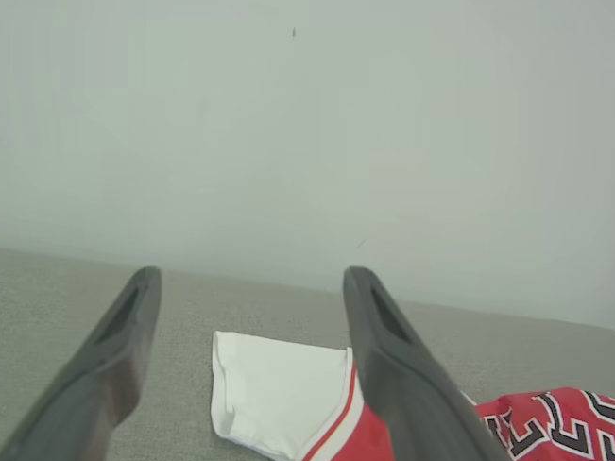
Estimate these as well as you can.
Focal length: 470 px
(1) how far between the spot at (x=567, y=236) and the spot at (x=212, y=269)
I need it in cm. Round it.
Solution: 54 cm
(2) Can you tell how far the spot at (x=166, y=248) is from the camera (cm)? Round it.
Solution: 58 cm
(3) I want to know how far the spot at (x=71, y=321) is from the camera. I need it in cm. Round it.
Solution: 32 cm
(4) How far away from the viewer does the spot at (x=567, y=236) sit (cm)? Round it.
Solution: 75 cm
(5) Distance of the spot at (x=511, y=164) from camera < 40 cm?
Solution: No
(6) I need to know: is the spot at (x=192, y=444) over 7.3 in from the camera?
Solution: Yes
